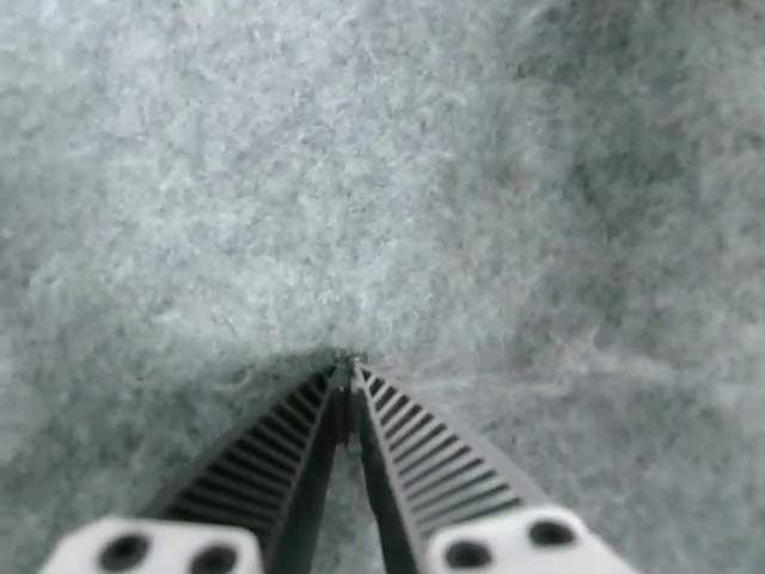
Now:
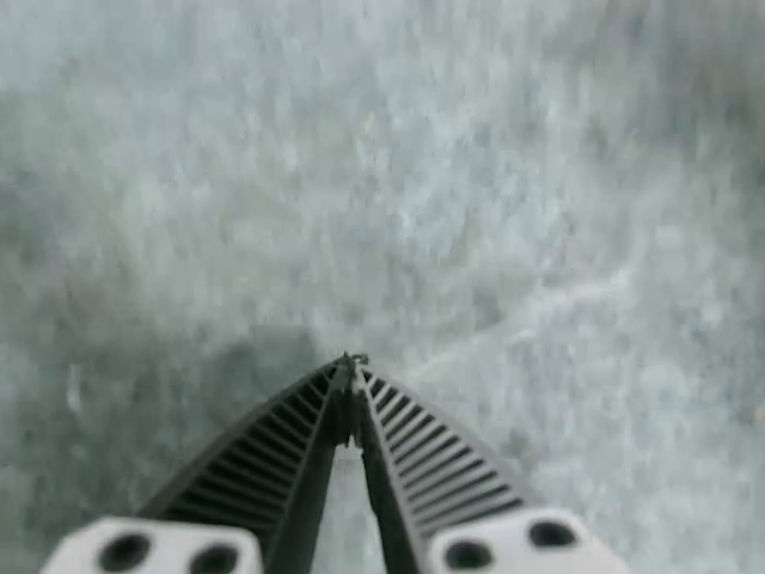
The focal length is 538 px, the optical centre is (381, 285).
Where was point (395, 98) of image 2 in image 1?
[342, 133]
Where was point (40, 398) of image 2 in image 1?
out of view
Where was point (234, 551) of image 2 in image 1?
on the gripper
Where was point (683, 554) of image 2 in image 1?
out of view
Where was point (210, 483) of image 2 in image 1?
on the gripper
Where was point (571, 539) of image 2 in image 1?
on the gripper
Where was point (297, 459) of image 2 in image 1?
on the gripper
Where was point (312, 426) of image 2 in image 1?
on the gripper
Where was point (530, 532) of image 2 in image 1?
on the gripper
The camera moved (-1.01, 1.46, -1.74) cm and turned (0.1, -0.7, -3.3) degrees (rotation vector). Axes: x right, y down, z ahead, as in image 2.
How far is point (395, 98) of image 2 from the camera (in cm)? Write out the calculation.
Same point in image 1: (342, 133)
Lens distortion: small
Without the rotation = (342, 133) rotated by (-0.1, 0.7, 3.3) degrees = (357, 132)
Shift in x = 357 - 395 = -38 px
Pixels from centre = 357 - 381 = -24 px
Depth = (focal length · move right - pixels from centre · move ahead) / shift = (538 · (-1.01) - (-24) · (-1.74)) / (-38) = (-543.38 - 41.76) / (-38) = -585.14 / (-38) = 15.4 cm
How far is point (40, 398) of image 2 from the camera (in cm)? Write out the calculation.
Same point in image 1: out of view, so can't triangulate
Estimated depth ≈ 14.0 cm
